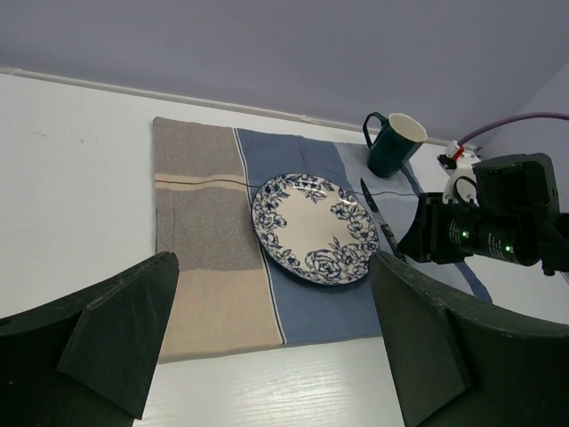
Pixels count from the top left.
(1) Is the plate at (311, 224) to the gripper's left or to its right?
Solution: right
